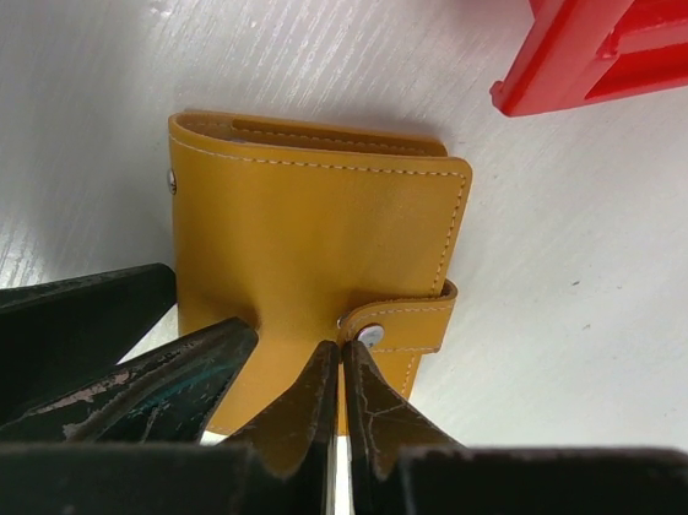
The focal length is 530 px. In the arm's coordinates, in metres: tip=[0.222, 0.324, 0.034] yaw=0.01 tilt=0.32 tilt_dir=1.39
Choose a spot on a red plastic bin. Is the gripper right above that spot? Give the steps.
Red plastic bin: pixel (613, 47)
Spot straight below the gripper: (335, 296)
Error right in the picture ≈ 0.046 m
Error up in the picture ≈ 0.082 m
Picture right, in the arm's axes = (cos(yaw), sin(yaw)) = (cos(0.01), sin(0.01)) = (1.000, 0.010)
Picture up, in the arm's axes = (-sin(yaw), cos(yaw)) = (-0.010, 1.000)
Move = error right × picture right + error up × picture up = 0.046 × (1.000, 0.010) + 0.082 × (-0.010, 1.000) = (0.045, 0.082) m
Target = tip + move = (0.222, 0.324) + (0.045, 0.082) = (0.267, 0.406) m
Distance to move = √(0.045² + 0.082²) = 0.094 m
Lined up (within 0.02 m)? 0.094 ≥ 0.02, so no
